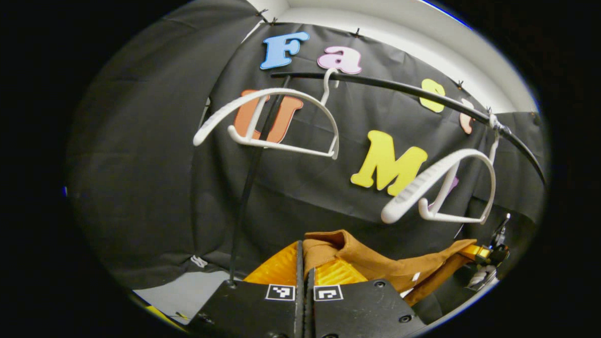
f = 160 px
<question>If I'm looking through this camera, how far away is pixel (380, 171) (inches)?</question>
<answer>around 24.9 inches</answer>
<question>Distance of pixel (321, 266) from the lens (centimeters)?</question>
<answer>around 8.7 centimeters</answer>
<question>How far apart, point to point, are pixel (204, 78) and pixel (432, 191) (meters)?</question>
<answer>around 1.265 meters</answer>
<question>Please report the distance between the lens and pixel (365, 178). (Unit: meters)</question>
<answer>around 0.645 meters</answer>
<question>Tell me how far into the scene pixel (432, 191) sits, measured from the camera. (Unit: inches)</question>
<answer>around 24.1 inches</answer>
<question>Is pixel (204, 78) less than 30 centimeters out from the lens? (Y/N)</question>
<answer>N</answer>
